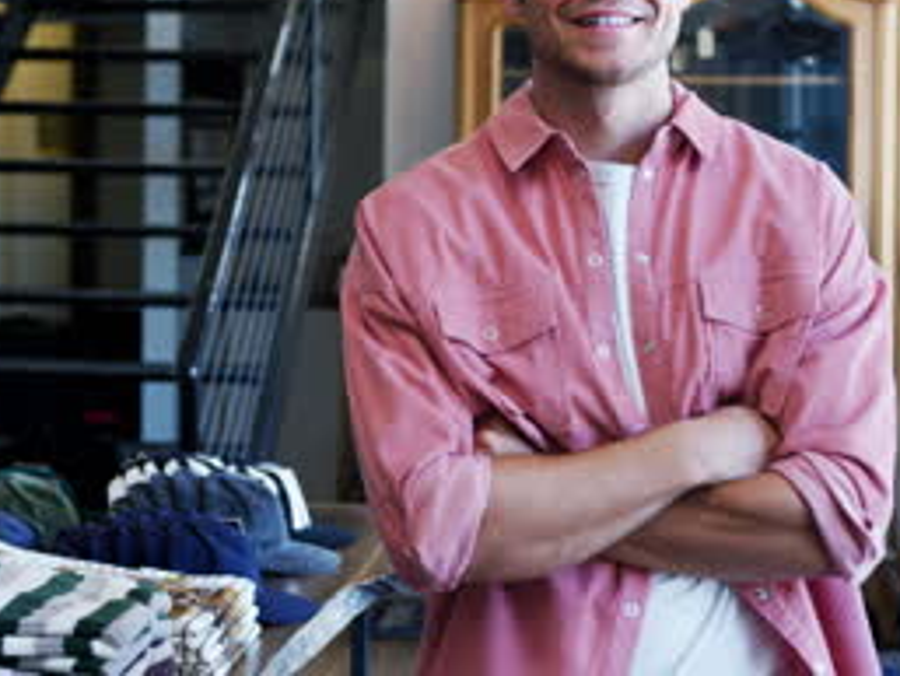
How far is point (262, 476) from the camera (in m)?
2.768
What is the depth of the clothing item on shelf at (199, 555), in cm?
239.1
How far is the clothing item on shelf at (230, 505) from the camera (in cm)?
264.5
